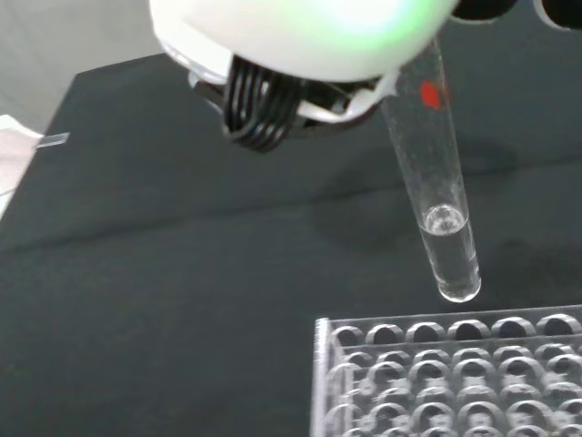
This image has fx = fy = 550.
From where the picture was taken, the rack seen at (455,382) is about 363 mm away.
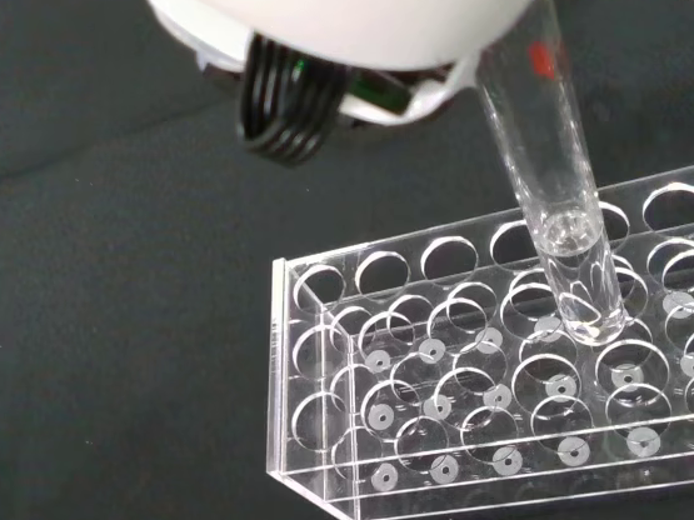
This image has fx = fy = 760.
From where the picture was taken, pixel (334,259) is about 275 mm away.
